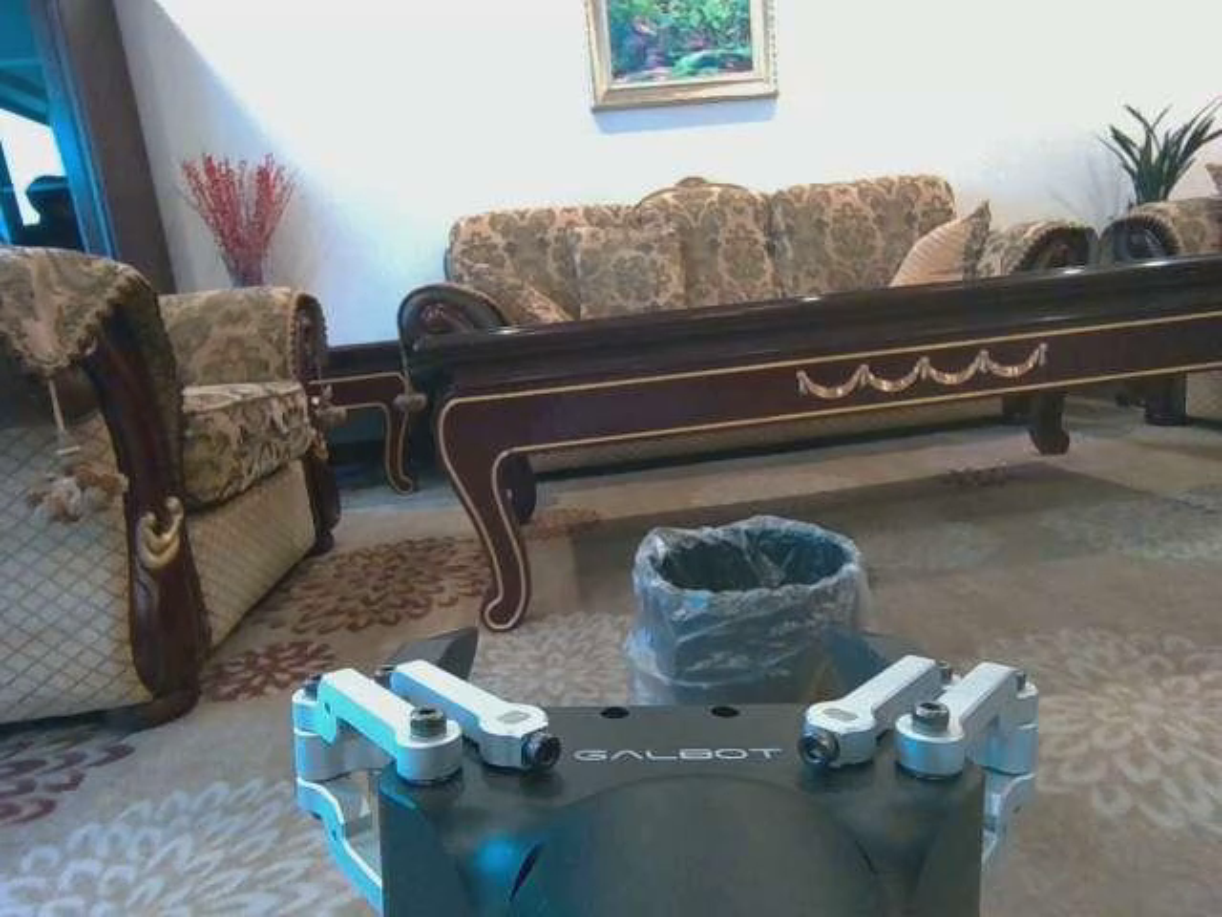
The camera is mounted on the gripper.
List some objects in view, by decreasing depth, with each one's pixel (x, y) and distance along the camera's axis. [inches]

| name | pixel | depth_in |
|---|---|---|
| green potted plant | [1154, 161] | 123.8 |
| gold framed painting | [642, 52] | 122.1 |
| floral upholstered sofa | [694, 243] | 116.8 |
| red dried flower bouquet | [241, 203] | 115.9 |
| patterned throw pillow | [621, 270] | 109.8 |
| patterned throw pillow | [951, 251] | 105.7 |
| patterned throw pillow | [518, 300] | 97.4 |
| dark wooden side table | [363, 377] | 96.1 |
| floral upholstered armchair | [1175, 228] | 85.6 |
| dark wooden coffee table | [508, 396] | 48.7 |
| floral upholstered armchair | [163, 469] | 43.5 |
| trash bin with plastic liner | [741, 612] | 26.2 |

